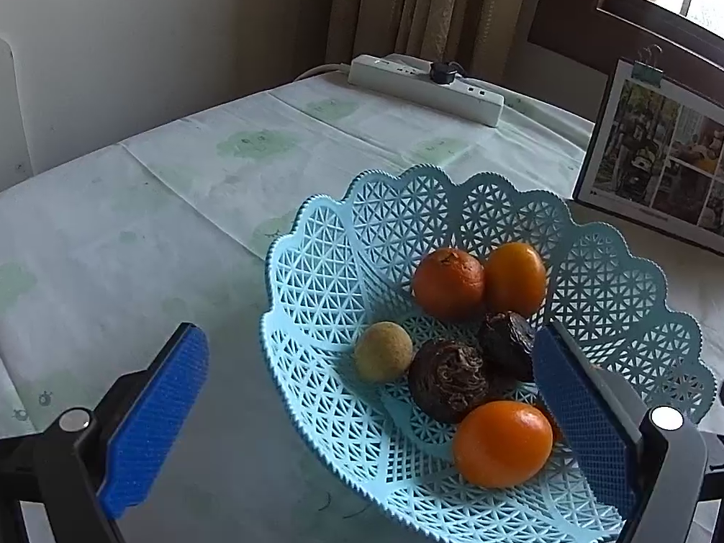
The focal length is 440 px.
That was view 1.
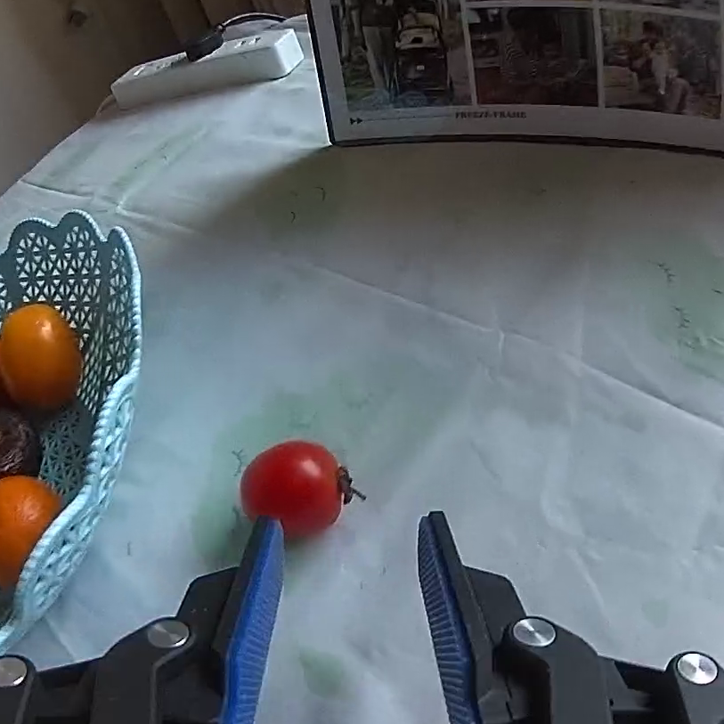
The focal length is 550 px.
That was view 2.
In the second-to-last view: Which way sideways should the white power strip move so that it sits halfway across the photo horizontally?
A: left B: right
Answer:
A
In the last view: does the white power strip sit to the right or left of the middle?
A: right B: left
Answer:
B
